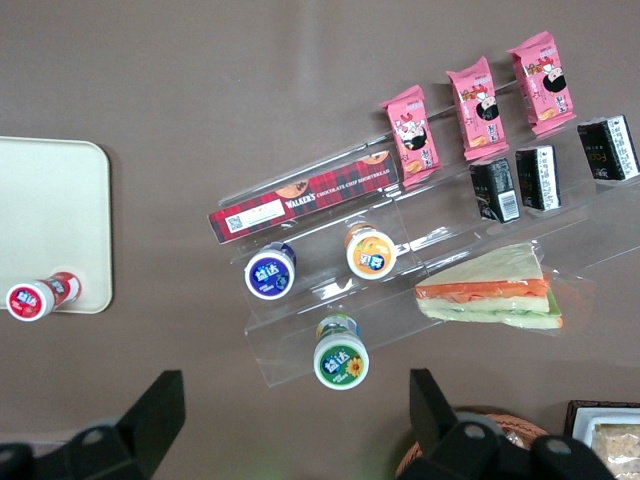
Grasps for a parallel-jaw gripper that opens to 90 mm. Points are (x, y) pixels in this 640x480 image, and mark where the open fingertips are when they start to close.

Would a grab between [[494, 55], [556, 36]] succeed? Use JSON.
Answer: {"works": false, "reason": "off_balance"}

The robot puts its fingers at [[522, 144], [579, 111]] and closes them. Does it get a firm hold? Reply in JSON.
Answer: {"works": false, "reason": "off_balance"}

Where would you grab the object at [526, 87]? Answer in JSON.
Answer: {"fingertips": [[499, 80], [557, 43]]}

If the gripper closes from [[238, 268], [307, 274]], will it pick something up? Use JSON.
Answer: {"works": true}

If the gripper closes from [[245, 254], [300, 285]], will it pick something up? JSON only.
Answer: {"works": true}

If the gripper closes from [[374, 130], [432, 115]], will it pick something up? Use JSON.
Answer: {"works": true}

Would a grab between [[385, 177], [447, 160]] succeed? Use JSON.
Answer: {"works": false, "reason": "off_balance"}

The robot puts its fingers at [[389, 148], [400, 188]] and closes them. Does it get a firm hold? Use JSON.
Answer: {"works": false, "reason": "off_balance"}

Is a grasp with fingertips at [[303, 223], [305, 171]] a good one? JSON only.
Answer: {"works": true}

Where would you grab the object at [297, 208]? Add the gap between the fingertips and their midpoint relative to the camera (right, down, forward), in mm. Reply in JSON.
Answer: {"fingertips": [[295, 174], [311, 219]], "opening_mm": 63, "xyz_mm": [-27, -56, 504]}

